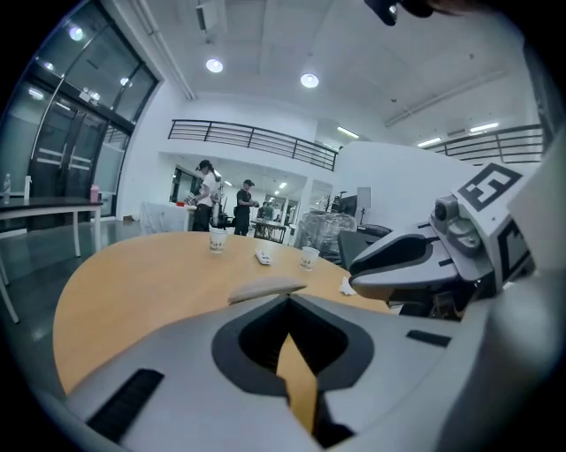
In the real scene, point [339, 124] and point [246, 261] are separated by 5.63 m, point to point.
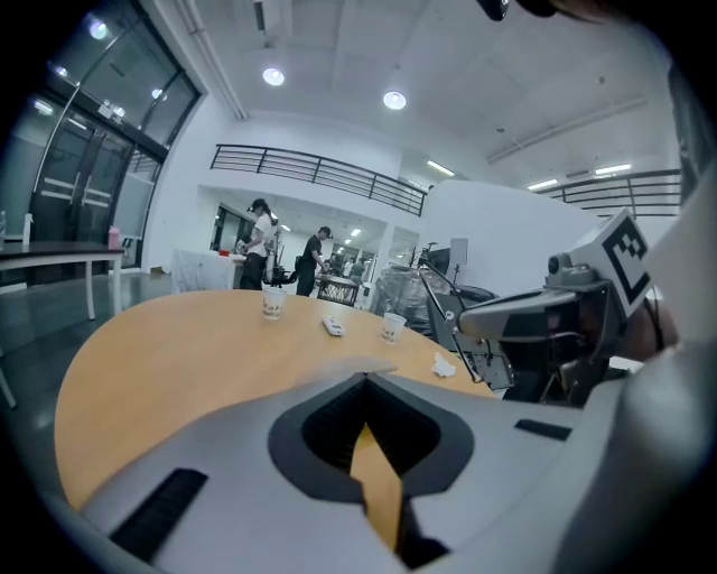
In the real scene, point [440, 140] and point [216, 294] are separated by 5.54 m, point to point.
